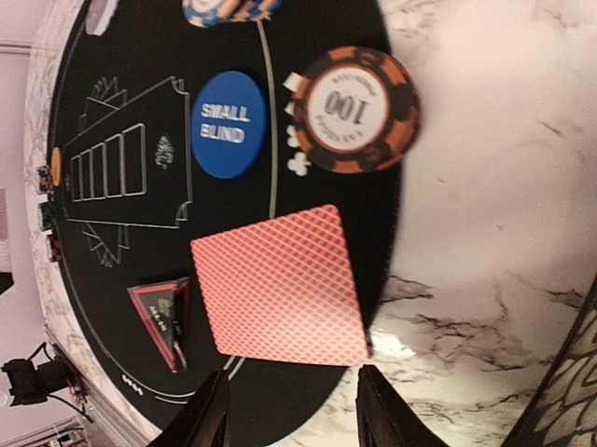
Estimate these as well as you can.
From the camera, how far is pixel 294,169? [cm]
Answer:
Around 12.2 centimetres.
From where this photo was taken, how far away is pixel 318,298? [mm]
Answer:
Looks like 122 millimetres.
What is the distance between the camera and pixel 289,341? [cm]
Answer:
Somewhere near 13.3 centimetres.
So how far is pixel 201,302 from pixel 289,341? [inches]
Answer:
About 2.3 inches, straight-line.
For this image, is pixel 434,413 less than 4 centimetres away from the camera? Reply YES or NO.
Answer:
NO
